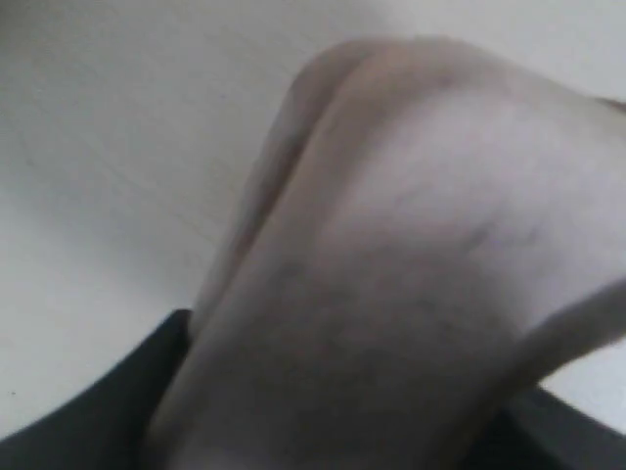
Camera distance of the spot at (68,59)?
~12.5 cm
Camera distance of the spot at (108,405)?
~7.0 cm
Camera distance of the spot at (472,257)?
~6.5 cm
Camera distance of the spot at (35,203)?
~13.6 cm
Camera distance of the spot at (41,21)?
~12.2 cm
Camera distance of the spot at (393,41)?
~12.1 cm
